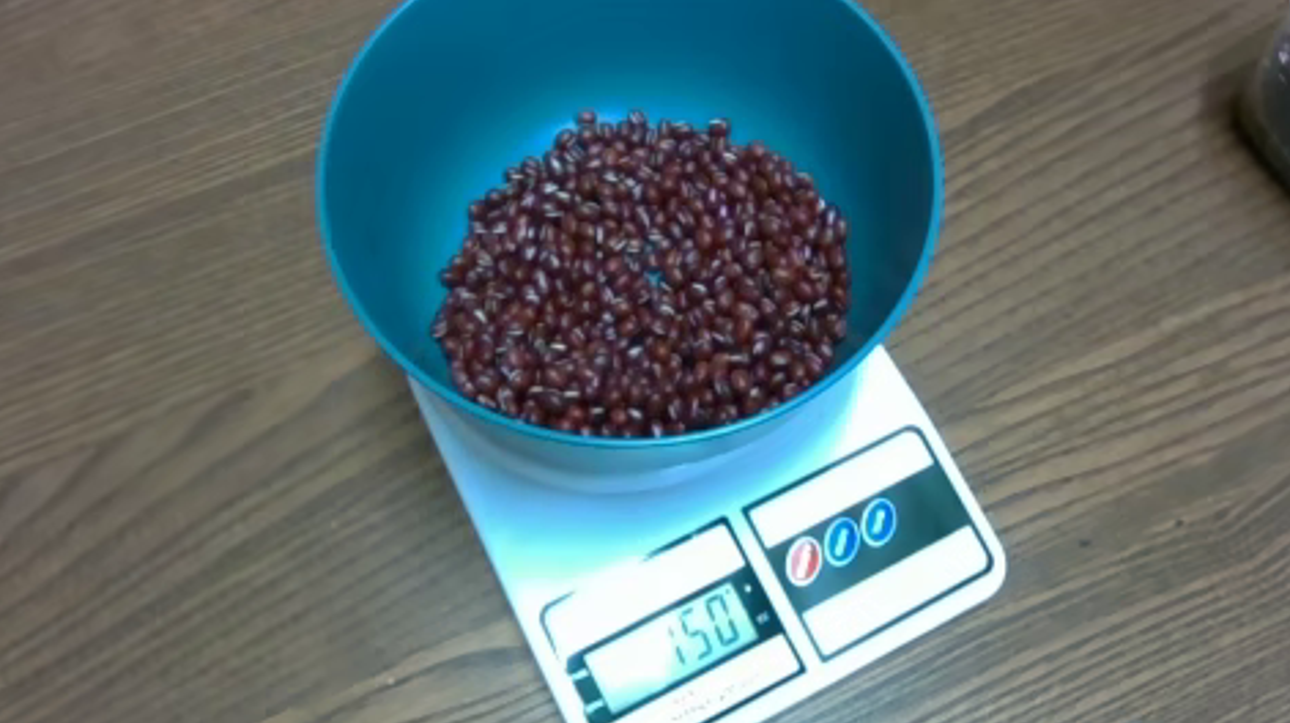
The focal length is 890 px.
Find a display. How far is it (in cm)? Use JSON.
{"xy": [702, 631], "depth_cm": 28.5}
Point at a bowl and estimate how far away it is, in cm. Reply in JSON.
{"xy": [491, 58], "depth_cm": 28.3}
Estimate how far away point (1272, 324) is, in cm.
34.8
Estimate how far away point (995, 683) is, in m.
0.300
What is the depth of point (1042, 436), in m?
0.329
